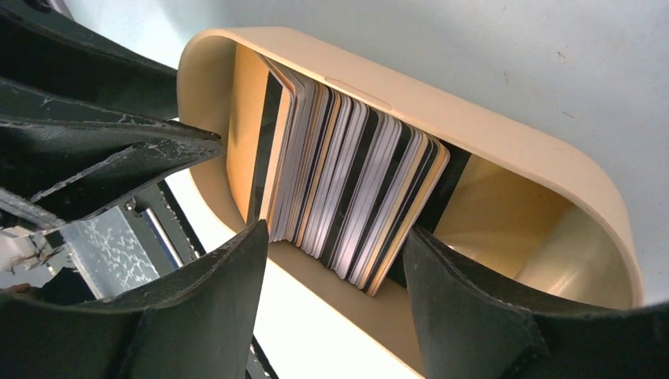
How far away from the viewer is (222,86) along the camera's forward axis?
16.6 centimetres

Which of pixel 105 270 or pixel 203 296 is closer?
pixel 203 296

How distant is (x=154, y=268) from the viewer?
0.403 meters

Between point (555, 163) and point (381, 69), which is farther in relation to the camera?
point (381, 69)

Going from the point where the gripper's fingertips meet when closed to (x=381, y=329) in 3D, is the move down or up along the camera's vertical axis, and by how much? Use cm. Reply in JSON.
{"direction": "down", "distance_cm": 4.4}

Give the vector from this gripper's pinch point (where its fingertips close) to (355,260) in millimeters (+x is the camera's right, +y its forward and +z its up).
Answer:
(10, 2, -14)

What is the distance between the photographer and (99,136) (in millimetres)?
137

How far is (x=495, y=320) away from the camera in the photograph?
0.208 feet

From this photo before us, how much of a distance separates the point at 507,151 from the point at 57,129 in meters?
0.153

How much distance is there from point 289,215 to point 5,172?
112mm

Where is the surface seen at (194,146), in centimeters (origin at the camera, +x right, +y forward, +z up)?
(-6.6, 15.8, 2.0)

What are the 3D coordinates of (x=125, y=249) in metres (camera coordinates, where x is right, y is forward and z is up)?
(-0.282, 0.447, -0.079)

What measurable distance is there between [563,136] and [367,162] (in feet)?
0.220

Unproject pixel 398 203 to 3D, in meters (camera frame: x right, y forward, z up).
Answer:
(0.022, 0.127, -0.005)

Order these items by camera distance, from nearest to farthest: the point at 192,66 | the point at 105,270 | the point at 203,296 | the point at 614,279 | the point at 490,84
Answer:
the point at 203,296, the point at 614,279, the point at 490,84, the point at 192,66, the point at 105,270

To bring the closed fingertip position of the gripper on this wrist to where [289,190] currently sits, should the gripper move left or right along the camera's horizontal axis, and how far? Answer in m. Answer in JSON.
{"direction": "left", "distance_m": 0.019}

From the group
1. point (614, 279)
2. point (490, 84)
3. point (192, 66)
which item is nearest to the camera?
point (614, 279)

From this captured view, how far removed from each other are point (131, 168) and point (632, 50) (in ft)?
0.631

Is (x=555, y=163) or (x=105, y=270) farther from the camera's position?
(x=105, y=270)

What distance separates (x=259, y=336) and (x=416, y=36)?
297mm

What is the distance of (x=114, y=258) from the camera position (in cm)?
49.6

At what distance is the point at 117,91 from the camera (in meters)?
0.163

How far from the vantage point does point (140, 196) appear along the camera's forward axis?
0.347 metres

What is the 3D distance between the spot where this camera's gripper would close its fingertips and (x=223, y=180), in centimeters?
8.0

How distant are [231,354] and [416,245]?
0.234 feet

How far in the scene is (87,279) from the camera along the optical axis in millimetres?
683

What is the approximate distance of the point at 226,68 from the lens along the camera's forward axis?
15.8 centimetres
